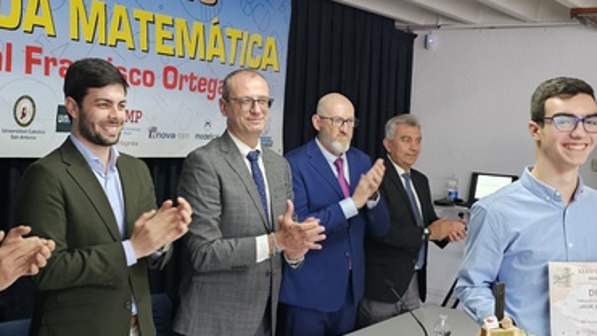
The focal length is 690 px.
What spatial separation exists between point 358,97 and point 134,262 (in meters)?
3.94

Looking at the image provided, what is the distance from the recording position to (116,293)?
2.09 metres

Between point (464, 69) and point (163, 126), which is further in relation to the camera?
point (464, 69)

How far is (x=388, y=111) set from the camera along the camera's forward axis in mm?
6204

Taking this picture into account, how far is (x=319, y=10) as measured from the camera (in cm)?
523

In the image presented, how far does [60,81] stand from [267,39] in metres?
1.66

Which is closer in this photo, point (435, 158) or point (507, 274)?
point (507, 274)

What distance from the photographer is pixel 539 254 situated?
1849 millimetres

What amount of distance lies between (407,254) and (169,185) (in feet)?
5.29

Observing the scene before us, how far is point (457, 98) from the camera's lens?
6296mm

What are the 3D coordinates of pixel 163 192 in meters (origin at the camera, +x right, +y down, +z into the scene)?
(-0.84, 0.15, 4.26)

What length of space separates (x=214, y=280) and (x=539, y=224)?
3.77 feet

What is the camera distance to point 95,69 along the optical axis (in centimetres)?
210

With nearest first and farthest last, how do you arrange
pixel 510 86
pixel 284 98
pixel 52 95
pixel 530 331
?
pixel 530 331
pixel 52 95
pixel 284 98
pixel 510 86

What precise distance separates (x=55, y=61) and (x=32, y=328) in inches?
65.7

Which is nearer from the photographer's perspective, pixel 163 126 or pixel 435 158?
pixel 163 126

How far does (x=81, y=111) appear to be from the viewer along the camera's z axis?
211 centimetres

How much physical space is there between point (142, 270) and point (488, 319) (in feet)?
3.56

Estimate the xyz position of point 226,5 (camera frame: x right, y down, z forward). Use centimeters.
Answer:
(-45, -101, 429)

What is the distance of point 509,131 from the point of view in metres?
6.03

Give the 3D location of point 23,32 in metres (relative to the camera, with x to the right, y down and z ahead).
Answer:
(-1.29, -0.64, 3.18)

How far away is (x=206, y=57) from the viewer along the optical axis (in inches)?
166

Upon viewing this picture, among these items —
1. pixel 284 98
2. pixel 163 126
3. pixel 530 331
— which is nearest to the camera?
pixel 530 331
